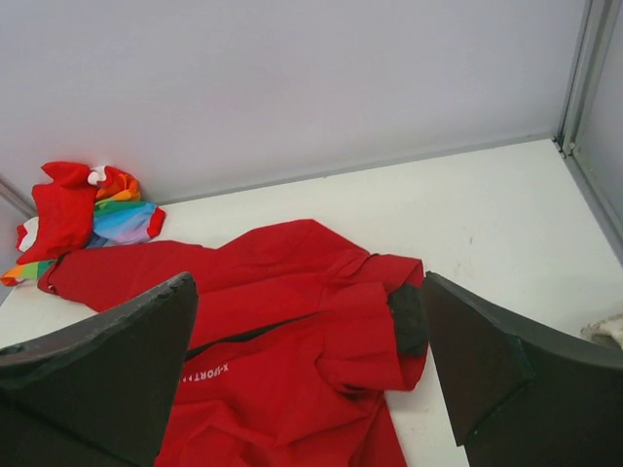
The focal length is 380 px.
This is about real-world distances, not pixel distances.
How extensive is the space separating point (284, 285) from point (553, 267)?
13.80 inches

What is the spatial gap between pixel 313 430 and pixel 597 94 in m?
0.611

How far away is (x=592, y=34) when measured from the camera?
0.528 m

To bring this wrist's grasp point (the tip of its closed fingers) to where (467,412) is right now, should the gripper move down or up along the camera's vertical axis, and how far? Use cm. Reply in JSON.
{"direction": "down", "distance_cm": 3.2}

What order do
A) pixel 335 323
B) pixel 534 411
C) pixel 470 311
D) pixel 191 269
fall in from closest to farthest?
pixel 534 411
pixel 470 311
pixel 335 323
pixel 191 269

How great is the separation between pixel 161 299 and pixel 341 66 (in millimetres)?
585

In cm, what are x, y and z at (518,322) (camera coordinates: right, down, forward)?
(5.2, 2.2, 9.5)

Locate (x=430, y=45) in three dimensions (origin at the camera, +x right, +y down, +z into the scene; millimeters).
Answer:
(180, -291, 573)

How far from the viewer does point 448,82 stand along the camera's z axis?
24.19 inches

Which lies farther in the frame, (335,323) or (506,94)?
(506,94)

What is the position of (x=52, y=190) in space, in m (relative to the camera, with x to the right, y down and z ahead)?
(-0.575, -0.101, 0.826)

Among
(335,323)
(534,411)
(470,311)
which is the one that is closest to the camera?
(534,411)

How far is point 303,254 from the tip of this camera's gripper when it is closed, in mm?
416

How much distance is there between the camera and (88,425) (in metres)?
0.077

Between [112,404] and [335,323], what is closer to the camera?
[112,404]

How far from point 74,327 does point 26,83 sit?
31.93 inches

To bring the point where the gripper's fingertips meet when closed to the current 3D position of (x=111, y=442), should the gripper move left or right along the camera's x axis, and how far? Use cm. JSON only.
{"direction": "left", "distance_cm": 4.5}

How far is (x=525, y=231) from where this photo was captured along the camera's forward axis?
0.539 metres

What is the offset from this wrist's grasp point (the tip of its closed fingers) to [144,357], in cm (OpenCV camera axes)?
(-4.4, 1.5, -4.8)

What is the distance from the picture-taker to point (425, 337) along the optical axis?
450 mm

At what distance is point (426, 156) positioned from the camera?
713 millimetres

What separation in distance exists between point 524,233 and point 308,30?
1.438 ft

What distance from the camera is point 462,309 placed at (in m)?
0.110

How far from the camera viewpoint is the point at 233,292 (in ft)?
1.588

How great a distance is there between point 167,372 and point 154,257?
1.918 feet

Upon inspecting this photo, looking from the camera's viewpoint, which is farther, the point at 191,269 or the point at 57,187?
the point at 57,187

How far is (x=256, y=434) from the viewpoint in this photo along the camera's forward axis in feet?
1.261
